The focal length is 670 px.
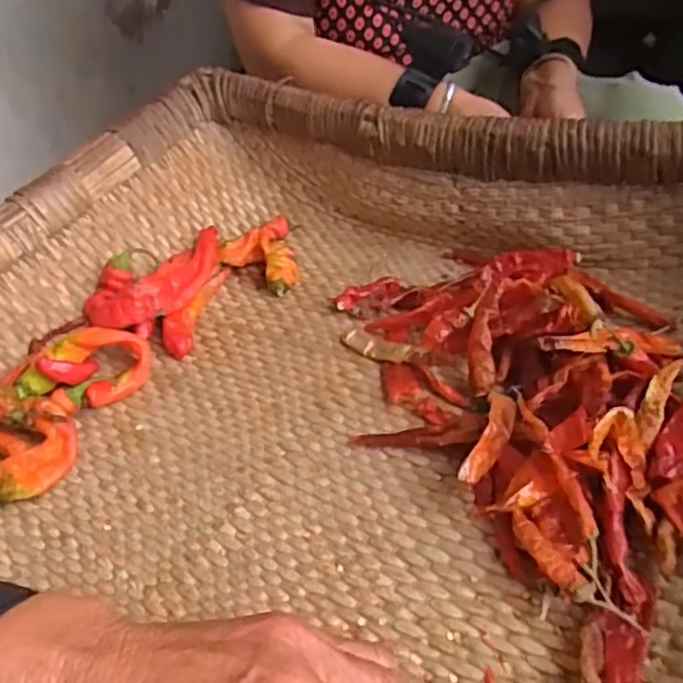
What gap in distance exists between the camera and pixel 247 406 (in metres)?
0.450

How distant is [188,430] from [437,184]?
27.4cm

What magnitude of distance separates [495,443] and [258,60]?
563 mm

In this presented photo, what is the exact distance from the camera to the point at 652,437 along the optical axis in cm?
35.2

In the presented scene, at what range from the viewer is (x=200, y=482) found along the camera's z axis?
0.401 meters

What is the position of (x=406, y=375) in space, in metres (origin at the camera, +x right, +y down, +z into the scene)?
(0.042, 0.023, 0.441)

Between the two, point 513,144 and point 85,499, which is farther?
point 513,144

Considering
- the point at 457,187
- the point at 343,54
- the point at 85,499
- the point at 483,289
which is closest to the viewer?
the point at 85,499

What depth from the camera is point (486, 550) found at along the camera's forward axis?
13.65 inches

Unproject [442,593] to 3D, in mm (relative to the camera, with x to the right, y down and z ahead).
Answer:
(50, 125, 331)

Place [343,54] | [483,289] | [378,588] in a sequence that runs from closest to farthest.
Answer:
[378,588] < [483,289] < [343,54]

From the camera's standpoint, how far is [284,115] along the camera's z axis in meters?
0.583

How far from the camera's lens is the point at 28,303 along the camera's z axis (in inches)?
19.86

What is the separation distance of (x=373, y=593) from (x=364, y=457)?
0.089 meters

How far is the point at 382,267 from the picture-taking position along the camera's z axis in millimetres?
576

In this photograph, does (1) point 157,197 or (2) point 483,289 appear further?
(1) point 157,197

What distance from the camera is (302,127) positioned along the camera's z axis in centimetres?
58.6

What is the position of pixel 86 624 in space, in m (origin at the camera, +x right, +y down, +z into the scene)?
(-0.091, 0.101, 0.233)

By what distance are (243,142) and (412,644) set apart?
481mm

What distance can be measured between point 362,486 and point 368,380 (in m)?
0.089

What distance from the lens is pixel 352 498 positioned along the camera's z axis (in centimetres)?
37.8

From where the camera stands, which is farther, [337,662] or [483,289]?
[483,289]
